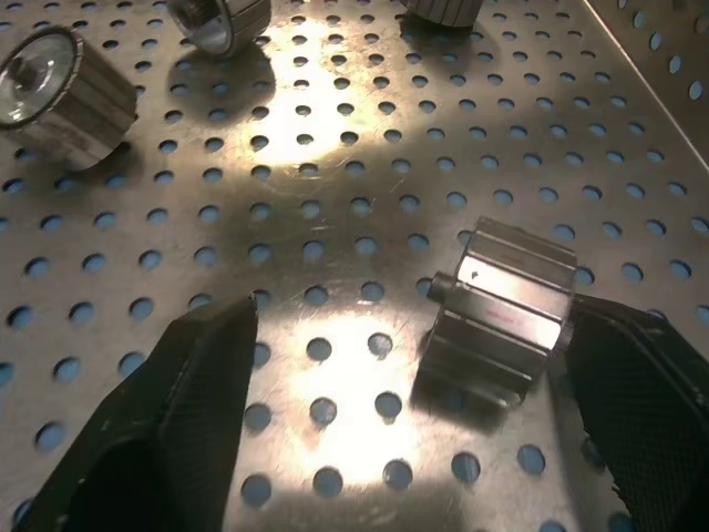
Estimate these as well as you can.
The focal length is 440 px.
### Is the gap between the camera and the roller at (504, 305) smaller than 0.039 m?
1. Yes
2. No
2

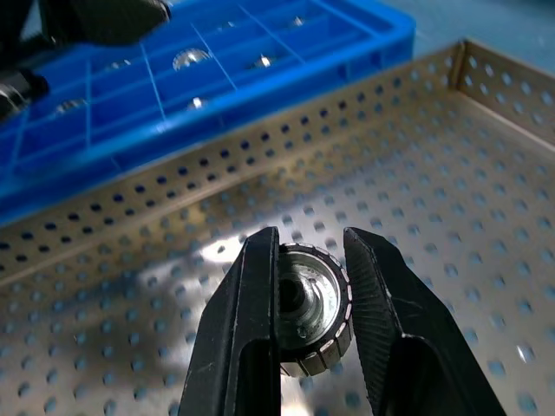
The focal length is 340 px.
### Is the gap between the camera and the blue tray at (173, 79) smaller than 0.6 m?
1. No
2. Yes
2

